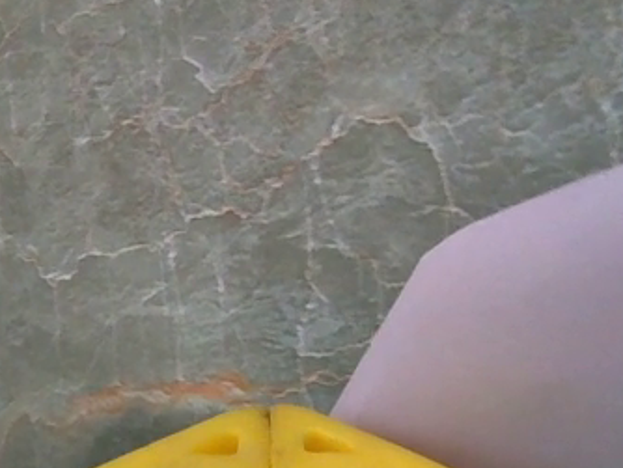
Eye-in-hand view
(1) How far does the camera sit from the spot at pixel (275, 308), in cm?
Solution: ~12.6 cm
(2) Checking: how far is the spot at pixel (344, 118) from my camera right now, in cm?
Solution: ~12.0 cm
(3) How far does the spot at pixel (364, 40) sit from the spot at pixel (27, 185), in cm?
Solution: ~9.8 cm
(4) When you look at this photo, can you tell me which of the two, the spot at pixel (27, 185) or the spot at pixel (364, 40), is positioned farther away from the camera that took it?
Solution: the spot at pixel (27, 185)
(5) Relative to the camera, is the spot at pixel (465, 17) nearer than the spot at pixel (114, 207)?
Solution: yes
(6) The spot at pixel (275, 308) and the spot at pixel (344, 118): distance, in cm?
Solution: ~3.4 cm
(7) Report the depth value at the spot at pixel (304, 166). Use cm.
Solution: ~12.4 cm
